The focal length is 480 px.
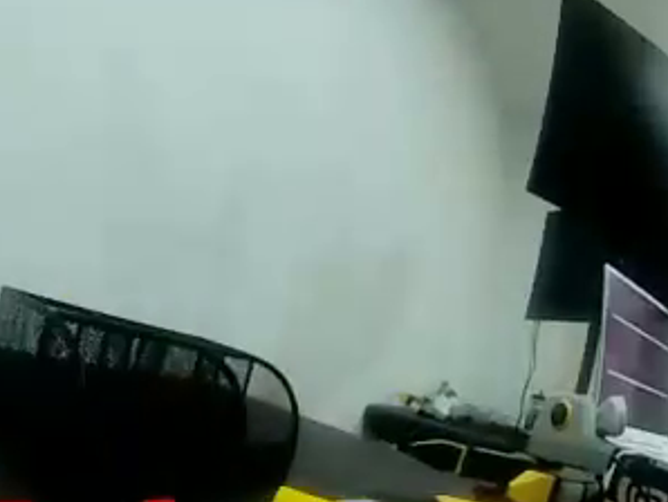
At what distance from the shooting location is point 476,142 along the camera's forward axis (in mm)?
1940

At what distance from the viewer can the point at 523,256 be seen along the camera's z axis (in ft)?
8.401

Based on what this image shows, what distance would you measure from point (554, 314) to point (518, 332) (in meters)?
1.395

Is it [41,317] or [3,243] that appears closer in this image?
[41,317]

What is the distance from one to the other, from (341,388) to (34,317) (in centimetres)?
110.2

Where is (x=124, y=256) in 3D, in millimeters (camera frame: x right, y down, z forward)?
(-316, 5, 671)

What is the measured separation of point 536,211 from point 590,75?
2.244m

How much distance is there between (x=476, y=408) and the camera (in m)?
1.777

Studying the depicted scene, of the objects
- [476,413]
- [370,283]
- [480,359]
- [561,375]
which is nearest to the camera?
[370,283]

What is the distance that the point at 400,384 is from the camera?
61.37 inches

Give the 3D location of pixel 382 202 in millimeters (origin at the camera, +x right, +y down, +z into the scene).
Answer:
(135, -132, 1300)

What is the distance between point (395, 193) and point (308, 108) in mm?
440

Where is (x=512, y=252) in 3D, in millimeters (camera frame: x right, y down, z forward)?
(955, -10, 2404)

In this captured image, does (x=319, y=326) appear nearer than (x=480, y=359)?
Yes

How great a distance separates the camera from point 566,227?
1393 mm

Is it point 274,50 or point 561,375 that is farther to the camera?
point 561,375

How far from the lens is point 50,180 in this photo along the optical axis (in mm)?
552

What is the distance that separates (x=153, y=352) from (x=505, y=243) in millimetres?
2220

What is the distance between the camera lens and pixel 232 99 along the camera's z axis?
0.826 meters

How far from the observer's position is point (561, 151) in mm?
653

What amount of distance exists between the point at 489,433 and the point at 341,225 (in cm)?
85.6

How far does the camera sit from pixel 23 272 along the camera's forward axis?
531 millimetres

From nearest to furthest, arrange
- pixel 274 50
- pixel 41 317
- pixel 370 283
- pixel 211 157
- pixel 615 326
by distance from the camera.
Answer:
pixel 41 317 < pixel 615 326 < pixel 211 157 < pixel 274 50 < pixel 370 283
